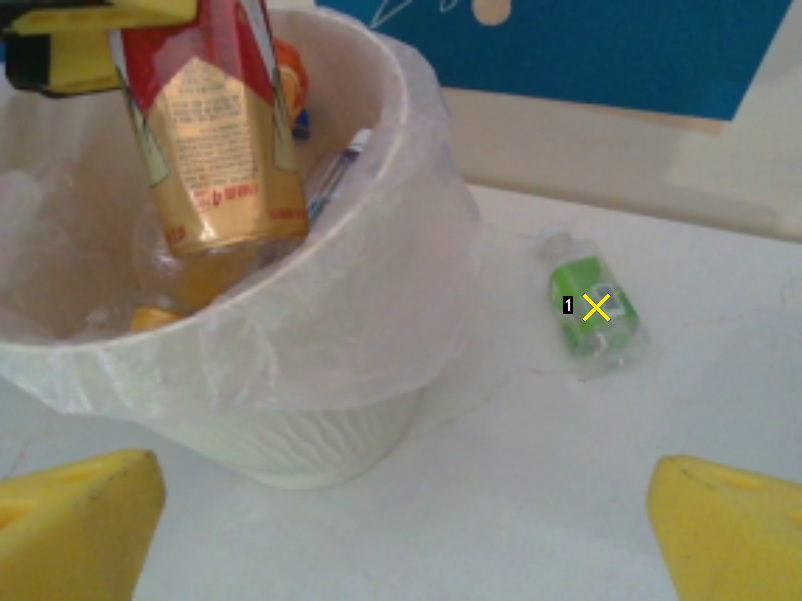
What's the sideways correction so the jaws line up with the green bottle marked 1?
17.0 cm right.

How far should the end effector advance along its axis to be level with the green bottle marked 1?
31.8 cm.

